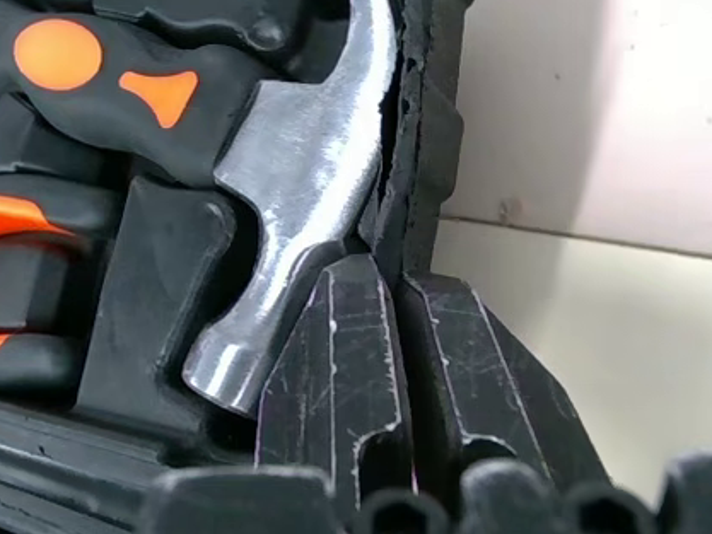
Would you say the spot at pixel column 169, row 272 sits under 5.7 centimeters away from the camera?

no

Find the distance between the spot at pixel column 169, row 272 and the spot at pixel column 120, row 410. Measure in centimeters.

2.7 centimeters

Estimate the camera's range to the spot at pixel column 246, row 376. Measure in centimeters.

11.5 centimeters

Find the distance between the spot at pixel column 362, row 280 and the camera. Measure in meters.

0.088 meters

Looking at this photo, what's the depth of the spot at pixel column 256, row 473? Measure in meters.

0.054 meters

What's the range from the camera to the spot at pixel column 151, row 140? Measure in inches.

5.7 inches

